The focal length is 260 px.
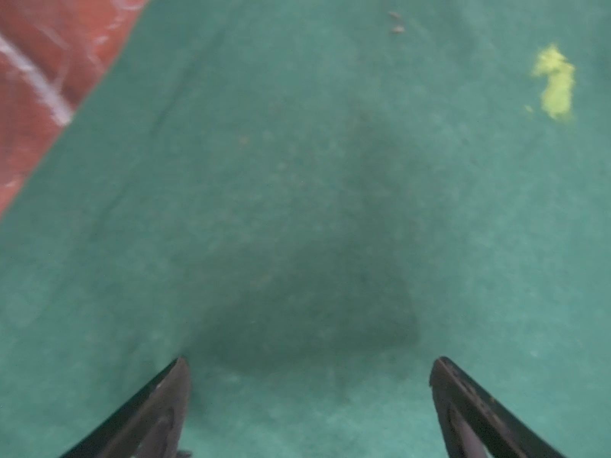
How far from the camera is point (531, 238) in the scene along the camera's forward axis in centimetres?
11.4

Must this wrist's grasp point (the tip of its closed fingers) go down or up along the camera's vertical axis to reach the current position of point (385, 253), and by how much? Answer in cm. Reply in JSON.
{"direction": "up", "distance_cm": 4.1}

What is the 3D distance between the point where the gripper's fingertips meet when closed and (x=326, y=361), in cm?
1.3

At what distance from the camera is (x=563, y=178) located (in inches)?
4.53

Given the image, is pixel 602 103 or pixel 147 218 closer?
pixel 147 218

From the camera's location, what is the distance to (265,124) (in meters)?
0.10

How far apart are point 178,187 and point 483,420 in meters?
0.12

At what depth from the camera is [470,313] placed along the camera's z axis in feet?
0.37

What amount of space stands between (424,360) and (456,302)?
0.03 m

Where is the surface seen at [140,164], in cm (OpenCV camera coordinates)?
(-5.9, -2.2, 9.4)

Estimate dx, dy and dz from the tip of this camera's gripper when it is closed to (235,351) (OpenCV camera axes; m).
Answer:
(-0.028, -0.006, 0.006)

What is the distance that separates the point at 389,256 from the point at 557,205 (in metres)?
0.08

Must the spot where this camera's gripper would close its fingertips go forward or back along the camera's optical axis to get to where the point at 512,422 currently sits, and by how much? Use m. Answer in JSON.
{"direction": "back", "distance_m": 0.031}

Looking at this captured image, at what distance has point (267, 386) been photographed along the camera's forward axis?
0.335ft

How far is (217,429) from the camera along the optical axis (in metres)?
0.10

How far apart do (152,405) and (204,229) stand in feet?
0.17

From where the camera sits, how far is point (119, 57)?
3.60 inches

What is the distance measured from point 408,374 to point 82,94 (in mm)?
159

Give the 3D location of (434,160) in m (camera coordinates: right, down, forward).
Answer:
(0.054, -0.027, 0.107)

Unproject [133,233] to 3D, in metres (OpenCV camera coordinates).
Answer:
(-0.062, 0.002, 0.094)

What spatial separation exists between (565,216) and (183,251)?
167 millimetres

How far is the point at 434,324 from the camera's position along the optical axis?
110 mm

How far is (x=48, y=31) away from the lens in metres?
0.09

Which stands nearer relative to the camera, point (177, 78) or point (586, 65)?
point (177, 78)
